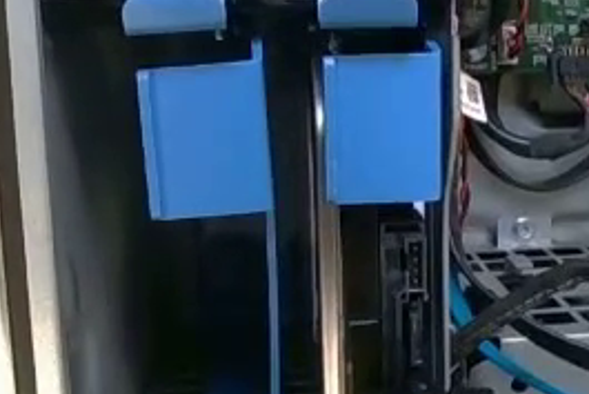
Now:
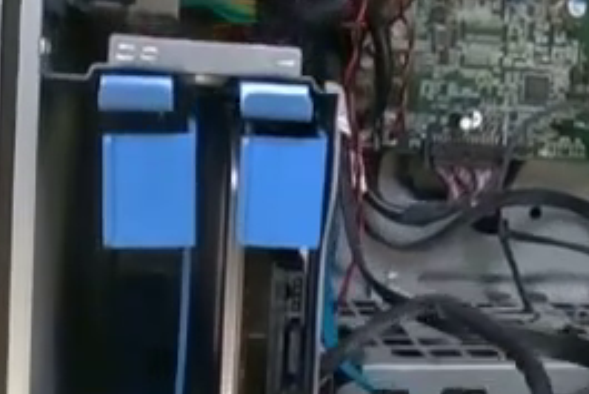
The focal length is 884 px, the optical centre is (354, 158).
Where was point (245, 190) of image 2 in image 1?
[333, 127]
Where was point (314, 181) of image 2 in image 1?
[426, 109]
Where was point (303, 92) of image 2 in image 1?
out of view
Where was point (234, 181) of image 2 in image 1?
[319, 120]
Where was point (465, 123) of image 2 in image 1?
out of view
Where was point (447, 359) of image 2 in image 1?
out of view
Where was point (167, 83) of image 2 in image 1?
out of view
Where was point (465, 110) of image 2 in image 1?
out of view
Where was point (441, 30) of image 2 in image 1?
out of view
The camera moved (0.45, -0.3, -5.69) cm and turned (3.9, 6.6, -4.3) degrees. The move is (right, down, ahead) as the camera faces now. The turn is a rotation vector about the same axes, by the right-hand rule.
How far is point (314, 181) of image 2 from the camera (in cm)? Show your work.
In image 1: (426, 109)
Lens distortion: small
Without the rotation = (426, 109) rotated by (-3.9, -6.6, 4.3) degrees = (325, 171)
Disparity in x = 325 - 314 = 11 px
Pixels from centre = 325 - 354 = -29 px
Depth = (focal length * move right - pixels from centre * move ahead) / disparity = (884 * 0.45 - (-29) * (-5.69)) / 11 = (397.8 - 165.01) / 11 = 232.79 / 11 = 21.2 cm
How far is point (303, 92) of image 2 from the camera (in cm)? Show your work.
In image 1: out of view, so can't triangulate
Depth by eye ≈ 20.3 cm
